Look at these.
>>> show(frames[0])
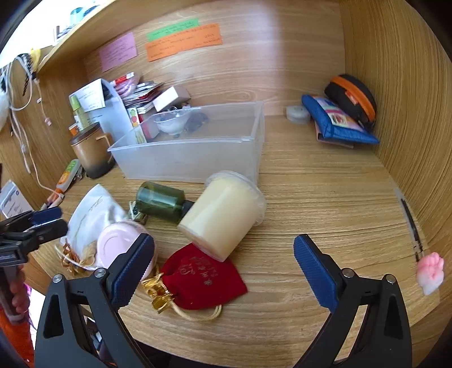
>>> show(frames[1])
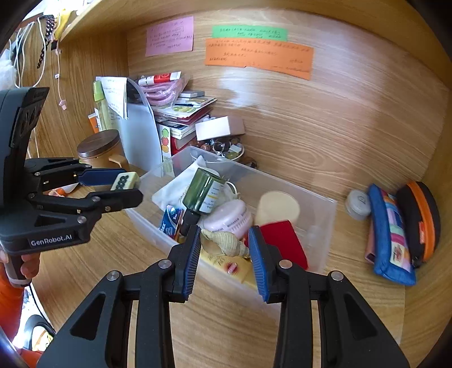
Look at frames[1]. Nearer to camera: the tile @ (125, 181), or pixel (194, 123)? The tile @ (125, 181)
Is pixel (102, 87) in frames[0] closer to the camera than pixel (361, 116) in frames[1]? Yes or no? No
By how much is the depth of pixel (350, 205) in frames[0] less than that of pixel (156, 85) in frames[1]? 104 millimetres
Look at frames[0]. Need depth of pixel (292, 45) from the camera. Approx. 292 millimetres
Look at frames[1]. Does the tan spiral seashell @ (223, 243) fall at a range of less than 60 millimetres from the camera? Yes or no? No
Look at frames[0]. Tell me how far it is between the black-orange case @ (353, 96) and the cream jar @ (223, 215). Approx. 317 millimetres
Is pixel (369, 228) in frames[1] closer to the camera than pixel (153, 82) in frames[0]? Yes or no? Yes
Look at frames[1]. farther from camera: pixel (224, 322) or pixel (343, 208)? Pixel (343, 208)
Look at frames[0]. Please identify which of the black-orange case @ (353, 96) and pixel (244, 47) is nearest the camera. The black-orange case @ (353, 96)
